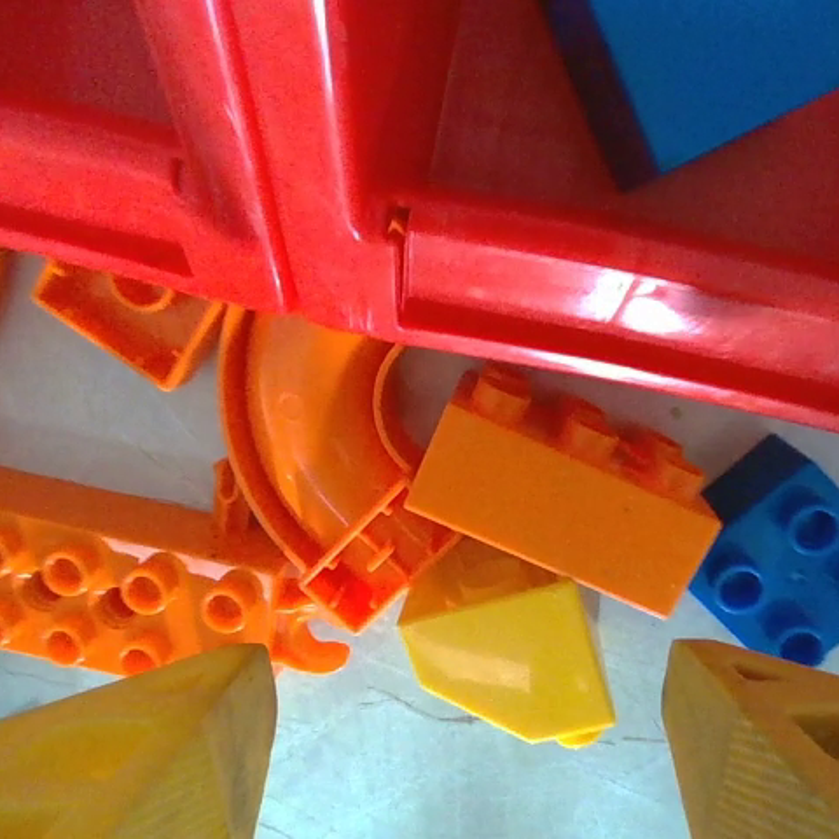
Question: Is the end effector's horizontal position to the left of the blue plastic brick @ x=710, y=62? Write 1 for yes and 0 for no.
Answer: 1

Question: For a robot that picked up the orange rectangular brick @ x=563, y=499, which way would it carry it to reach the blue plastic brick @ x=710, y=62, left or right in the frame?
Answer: right

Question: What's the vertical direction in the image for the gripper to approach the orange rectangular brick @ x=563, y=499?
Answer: up

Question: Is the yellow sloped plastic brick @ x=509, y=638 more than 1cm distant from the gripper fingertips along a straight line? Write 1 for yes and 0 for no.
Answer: 1

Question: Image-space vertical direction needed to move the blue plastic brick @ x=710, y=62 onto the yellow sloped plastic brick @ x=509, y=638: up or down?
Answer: down

